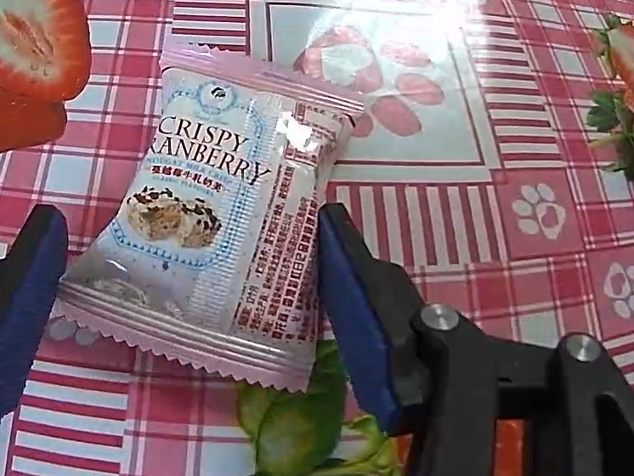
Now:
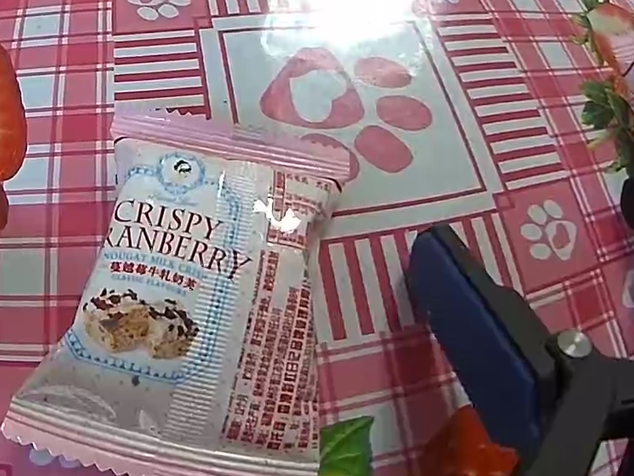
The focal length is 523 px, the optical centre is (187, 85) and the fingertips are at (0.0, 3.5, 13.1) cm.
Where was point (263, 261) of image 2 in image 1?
[280, 173]
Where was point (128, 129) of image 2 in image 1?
[175, 61]
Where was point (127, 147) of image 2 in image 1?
[173, 75]
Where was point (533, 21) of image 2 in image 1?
[553, 30]
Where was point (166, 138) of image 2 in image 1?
[207, 70]
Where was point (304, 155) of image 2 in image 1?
[325, 93]
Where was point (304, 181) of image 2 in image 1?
[322, 112]
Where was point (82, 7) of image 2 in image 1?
out of view
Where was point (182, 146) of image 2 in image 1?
[219, 77]
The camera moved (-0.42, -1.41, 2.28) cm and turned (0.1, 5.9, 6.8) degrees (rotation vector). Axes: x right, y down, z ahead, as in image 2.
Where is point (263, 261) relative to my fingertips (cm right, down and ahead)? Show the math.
Match in image 1: (280, 173)
Lens distortion: small
With the camera's turn undone = (280, 173) rotated by (-0.1, -5.9, -6.8) degrees = (235, 164)
Shift in y = 164 − 261 = -97 px
Pixels from centre = 164 − 85 = 79 px
Depth = (focal length × move down − pixels from centre × move ahead) / shift = (523 × (-1.41) − 79 × 2.28) / (-97) = (-737.43 − 180.12) / (-97) = -917.55 / (-97) = 9.5 cm
Right of the camera = (x − centre x) × depth / focal length = (263 − 187) × 9.5 / 523 = 1.4 cm
Down from the camera = (y − centre y) × depth / focal length = (261 − 85) × 9.5 / 523 = 3.2 cm
From the fingertips = (right, down, depth) − fingertips = (1.4, 3.2, 9.5) − (0.0, 3.5, 13.1) = (1.4, -0.3, -3.6) cm
If I closed now, would that point be between the fingertips? maybe
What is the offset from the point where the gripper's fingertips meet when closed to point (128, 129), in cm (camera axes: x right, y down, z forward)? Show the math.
Match in image 1: (175, 61)
Lens distortion: small
With the camera's turn undone = (175, 61) rotated by (-0.1, -5.9, -6.8) degrees = (118, 67)
Shift in y = 67 − 129 = -62 px
Pixels from centre = 67 − 85 = -18 px
Depth = (focal length × move down − pixels from centre × move ahead) / shift = (523 × (-1.41) − (-18) × 2.28) / (-62) = (-737.43 − (-41.04)) / (-62) = -696.39 / (-62) = 11.2 cm
Right of the camera = (x − centre x) × depth / focal length = (128 − 187) × 11.2 / 523 = -1.3 cm
Down from the camera = (y − centre y) × depth / focal length = (129 − 85) × 11.2 / 523 = 0.9 cm
From the fingertips = (right, down, depth) − fingertips = (-1.3, 0.9, 11.2) − (0.0, 3.5, 13.1) = (-1.3, -2.6, -1.9) cm
If I closed now, would that point be between the fingertips? no
